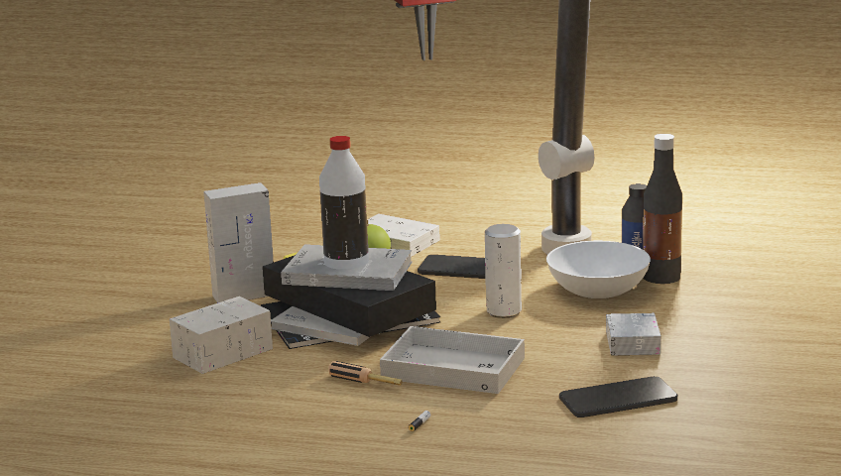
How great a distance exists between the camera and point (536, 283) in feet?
8.51

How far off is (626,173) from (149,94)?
1.22 metres

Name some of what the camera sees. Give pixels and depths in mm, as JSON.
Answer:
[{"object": "bowl", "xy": [599, 264], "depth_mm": 2606}, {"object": "phone", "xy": [618, 397], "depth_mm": 2183}]

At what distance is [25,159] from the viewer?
3.31 m

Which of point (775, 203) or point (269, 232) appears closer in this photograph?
point (269, 232)

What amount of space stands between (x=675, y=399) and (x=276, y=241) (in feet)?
2.91

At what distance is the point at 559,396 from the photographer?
219.7cm

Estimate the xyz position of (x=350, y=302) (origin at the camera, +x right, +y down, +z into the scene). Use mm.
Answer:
(-101, 94, 2371)

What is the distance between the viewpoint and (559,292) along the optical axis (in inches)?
100.60

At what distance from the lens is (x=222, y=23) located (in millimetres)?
4414

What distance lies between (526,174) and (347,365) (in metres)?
0.94

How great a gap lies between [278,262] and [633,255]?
0.56 metres

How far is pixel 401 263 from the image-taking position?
2446 mm

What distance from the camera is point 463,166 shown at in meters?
3.17

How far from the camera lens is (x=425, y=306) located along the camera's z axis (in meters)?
2.43

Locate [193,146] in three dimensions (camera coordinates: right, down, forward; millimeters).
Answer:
(-462, -187, 3356)

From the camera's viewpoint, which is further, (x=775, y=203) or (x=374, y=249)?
(x=775, y=203)
